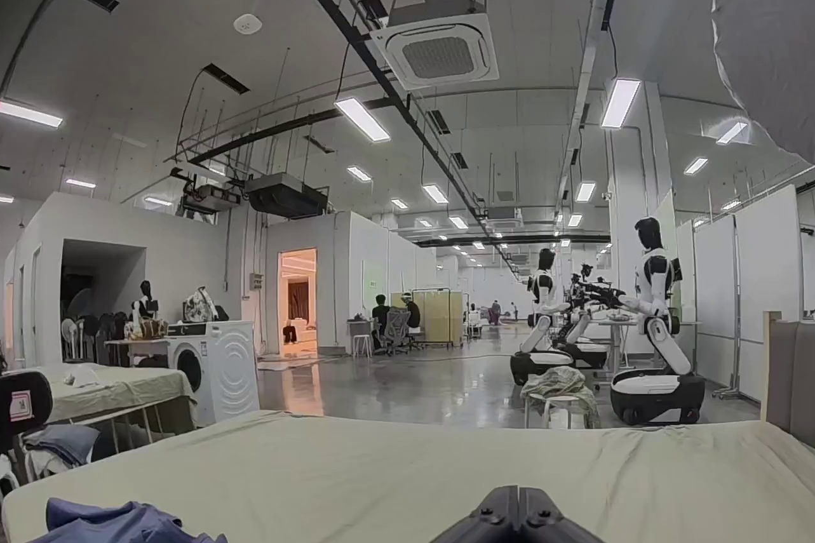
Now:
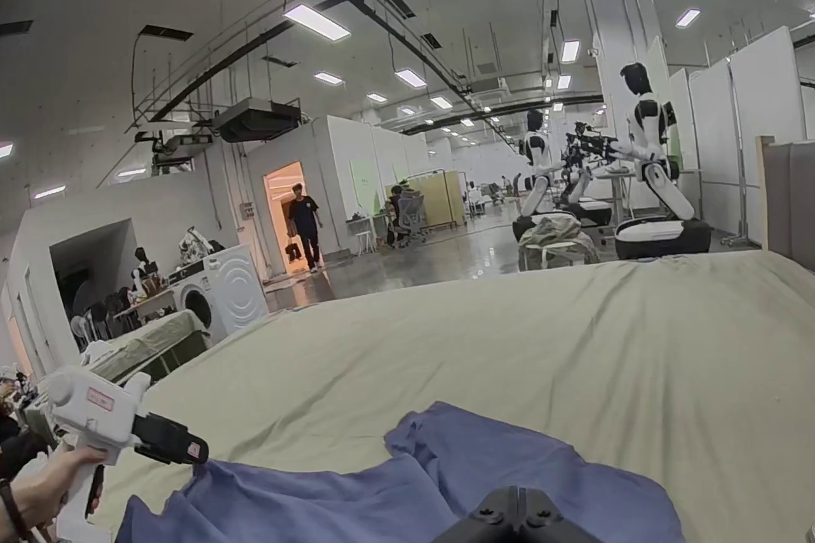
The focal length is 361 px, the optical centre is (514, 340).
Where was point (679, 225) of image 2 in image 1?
[675, 379]
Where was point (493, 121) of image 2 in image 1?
[503, 248]
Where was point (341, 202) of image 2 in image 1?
[347, 299]
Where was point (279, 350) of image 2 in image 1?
[279, 465]
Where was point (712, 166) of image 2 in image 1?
[709, 318]
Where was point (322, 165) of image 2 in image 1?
[336, 258]
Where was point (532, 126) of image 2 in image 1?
[543, 264]
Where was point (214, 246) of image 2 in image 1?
[219, 312]
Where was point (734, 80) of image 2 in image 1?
[737, 232]
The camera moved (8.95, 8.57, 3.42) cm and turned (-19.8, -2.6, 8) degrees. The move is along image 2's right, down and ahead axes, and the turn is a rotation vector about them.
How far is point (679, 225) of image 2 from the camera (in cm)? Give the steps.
In image 1: (675, 379)
Lens distortion: too large to triangulate
Depth by eye ≈ 232.3 cm
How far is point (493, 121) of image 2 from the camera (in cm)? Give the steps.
In image 1: (503, 248)
Lens distortion: too large to triangulate
Depth by eye ≈ 717.7 cm
